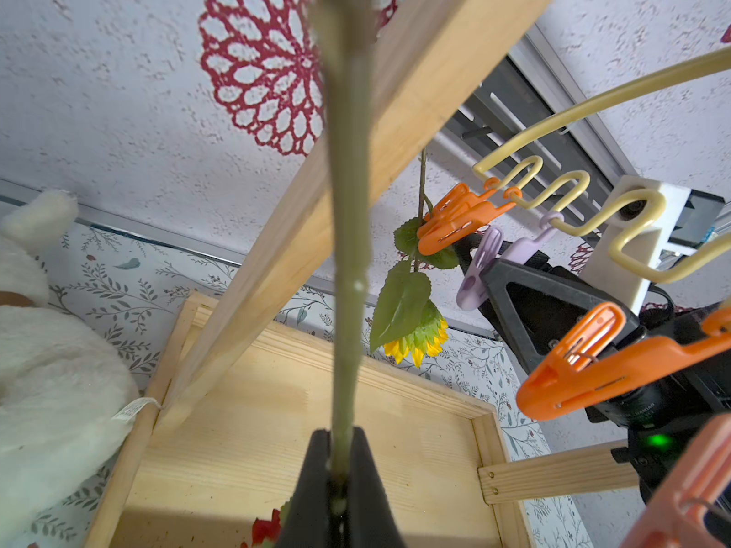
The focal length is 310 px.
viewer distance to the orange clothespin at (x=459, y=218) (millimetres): 251
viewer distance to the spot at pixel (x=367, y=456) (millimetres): 80
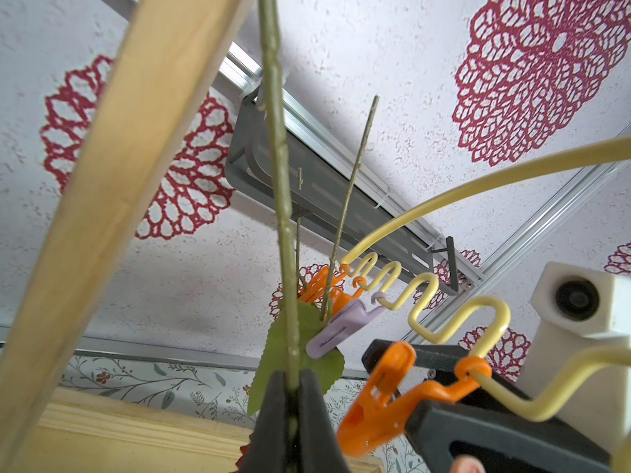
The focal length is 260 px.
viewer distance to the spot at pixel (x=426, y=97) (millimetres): 399
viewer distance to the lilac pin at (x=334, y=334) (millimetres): 204
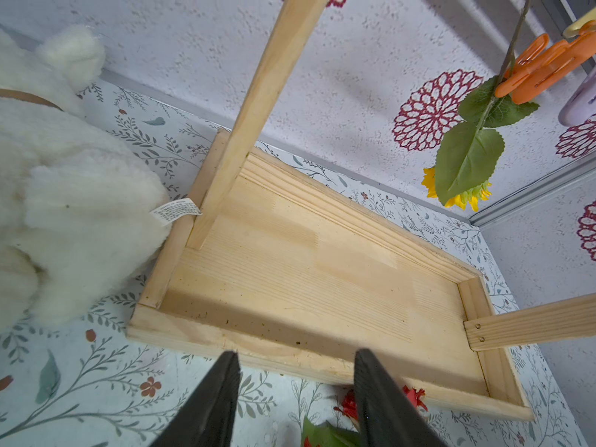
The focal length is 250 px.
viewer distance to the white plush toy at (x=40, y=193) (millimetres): 136
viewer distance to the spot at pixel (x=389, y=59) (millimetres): 391
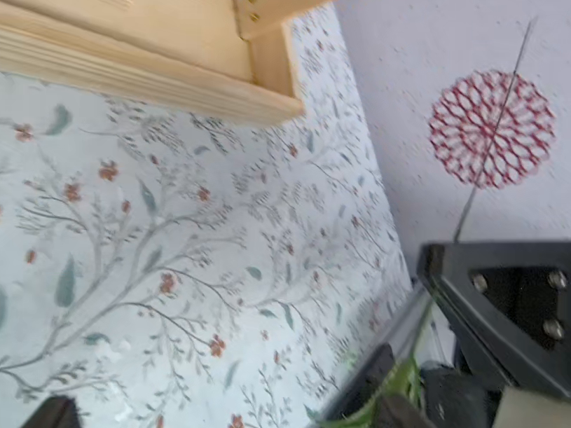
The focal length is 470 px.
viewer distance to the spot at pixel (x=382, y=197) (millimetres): 740
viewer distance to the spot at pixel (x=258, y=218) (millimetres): 469
